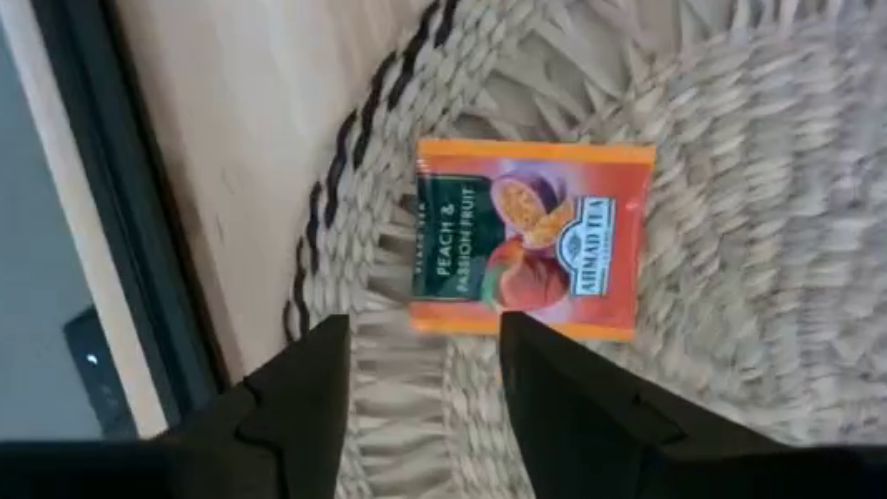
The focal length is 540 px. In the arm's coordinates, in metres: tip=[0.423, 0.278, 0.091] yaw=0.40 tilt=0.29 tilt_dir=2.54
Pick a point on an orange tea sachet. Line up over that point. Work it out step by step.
Orange tea sachet: at (530, 207)
Where the gripper would land: (446, 281)
Offset right in the image ≈ 0.027 m
Offset up in the image ≈ 0.025 m
Image right, in the arm's axes = (cos(yaw), sin(yaw)) = (cos(0.40), sin(0.40)) = (0.921, 0.389)
Image up, in the arm's axes = (-sin(yaw), cos(yaw)) = (-0.389, 0.921)
Move = offset right × image right + offset up × image up = 0.027 × (0.921, 0.389) + 0.025 × (-0.389, 0.921) = (0.015, 0.034) m
Goal = tip + move = (0.423, 0.278) + (0.015, 0.034) = (0.438, 0.312) m
Distance to move = √(0.015² + 0.034²) = 0.037 m
Already lined up (within 0.02 m)? 0.037 ≥ 0.02, so no
